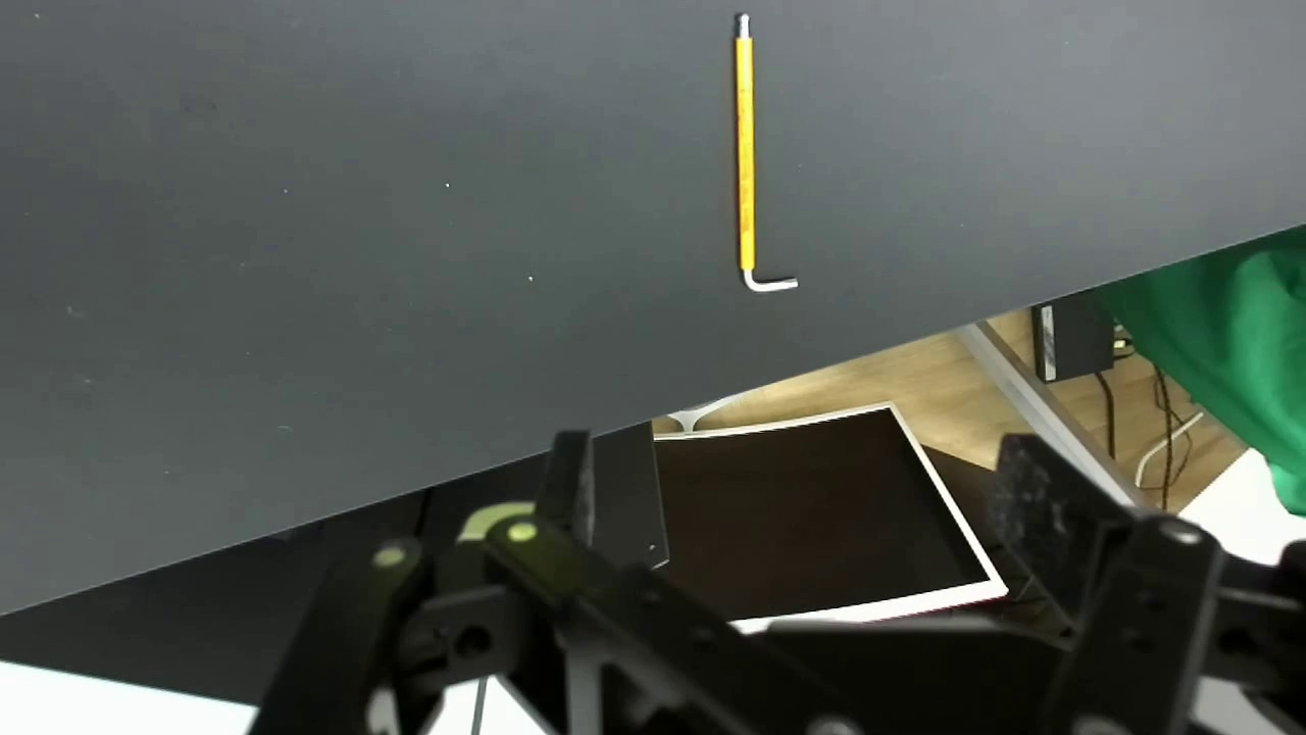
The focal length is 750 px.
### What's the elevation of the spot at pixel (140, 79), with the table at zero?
Its height is 0.0 centimeters.

